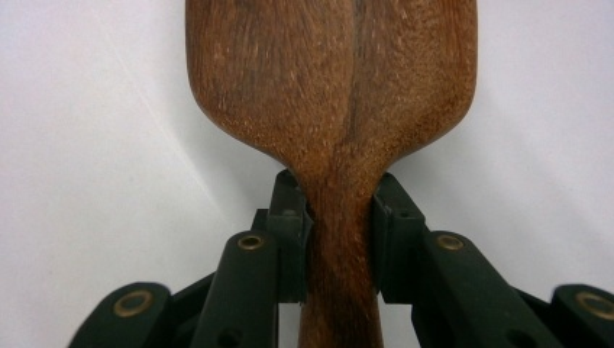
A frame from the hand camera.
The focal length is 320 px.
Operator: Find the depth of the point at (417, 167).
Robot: 12.2 centimeters
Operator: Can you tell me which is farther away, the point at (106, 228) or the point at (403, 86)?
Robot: The point at (106, 228)
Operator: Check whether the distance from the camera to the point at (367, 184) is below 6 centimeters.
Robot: No
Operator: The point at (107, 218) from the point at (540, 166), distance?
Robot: 16.7 centimeters
